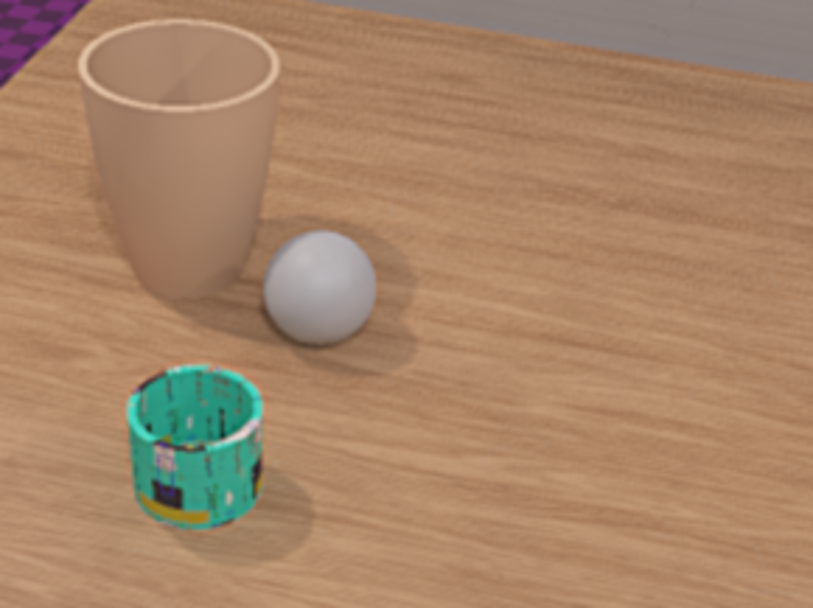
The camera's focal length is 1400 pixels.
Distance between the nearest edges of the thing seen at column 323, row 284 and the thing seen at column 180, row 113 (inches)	1
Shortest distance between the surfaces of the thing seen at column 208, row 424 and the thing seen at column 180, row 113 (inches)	4
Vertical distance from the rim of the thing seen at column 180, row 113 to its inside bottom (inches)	5
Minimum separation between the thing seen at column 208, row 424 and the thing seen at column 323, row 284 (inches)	3
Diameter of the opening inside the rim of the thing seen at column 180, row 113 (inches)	4
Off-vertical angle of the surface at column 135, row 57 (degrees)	3
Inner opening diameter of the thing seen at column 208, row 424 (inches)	2
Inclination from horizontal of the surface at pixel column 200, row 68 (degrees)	86
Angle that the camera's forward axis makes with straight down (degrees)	54
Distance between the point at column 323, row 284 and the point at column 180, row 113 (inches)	4
